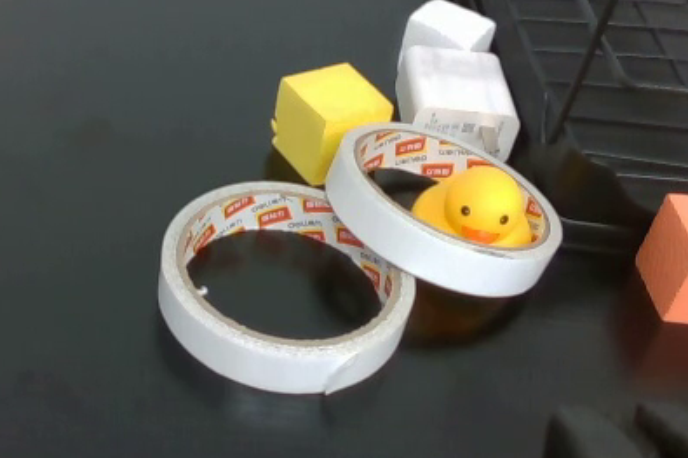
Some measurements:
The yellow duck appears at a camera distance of 16 in.
